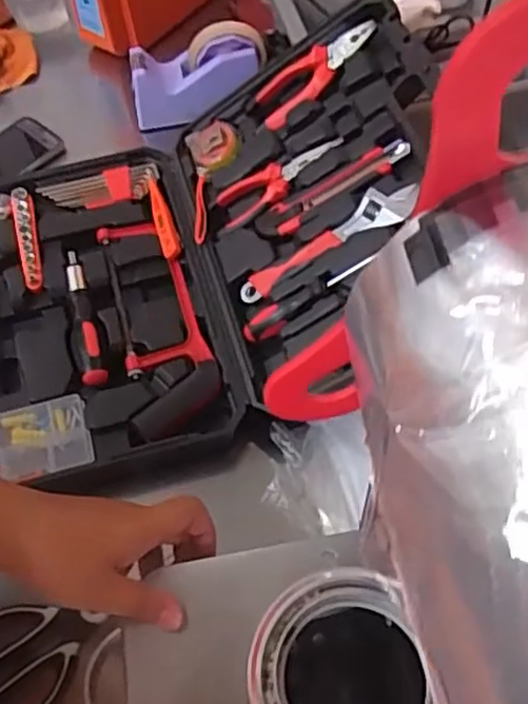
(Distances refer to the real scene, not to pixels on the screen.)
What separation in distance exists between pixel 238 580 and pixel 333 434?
0.180m

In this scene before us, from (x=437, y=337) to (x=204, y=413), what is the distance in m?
0.485

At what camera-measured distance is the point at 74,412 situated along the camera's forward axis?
64.3cm

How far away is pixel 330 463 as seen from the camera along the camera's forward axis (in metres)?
0.605

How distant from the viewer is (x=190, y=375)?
65.2 centimetres

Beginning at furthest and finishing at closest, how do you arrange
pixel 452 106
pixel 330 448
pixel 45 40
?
pixel 45 40, pixel 330 448, pixel 452 106

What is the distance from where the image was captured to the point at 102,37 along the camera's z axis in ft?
3.059

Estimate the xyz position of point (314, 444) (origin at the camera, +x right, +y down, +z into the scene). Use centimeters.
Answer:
(4.4, 8.0, 61.4)

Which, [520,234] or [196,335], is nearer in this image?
[520,234]

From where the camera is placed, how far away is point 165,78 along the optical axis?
836 millimetres

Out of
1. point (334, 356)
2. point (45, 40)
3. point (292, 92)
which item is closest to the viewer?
point (334, 356)

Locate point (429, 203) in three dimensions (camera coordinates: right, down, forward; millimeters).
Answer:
(39, -35, 169)

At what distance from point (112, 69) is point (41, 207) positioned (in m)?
0.301

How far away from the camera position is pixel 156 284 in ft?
2.383

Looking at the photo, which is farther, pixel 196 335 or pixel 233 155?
pixel 233 155

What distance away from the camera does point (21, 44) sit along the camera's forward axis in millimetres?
953

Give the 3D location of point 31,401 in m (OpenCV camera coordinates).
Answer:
(-0.216, 0.045, 0.648)

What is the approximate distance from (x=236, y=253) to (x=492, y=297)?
56.3cm

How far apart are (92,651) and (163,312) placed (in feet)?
1.048

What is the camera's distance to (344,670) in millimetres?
491

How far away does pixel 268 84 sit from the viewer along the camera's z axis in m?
0.753

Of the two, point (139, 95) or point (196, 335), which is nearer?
point (196, 335)

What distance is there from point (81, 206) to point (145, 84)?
0.183 metres
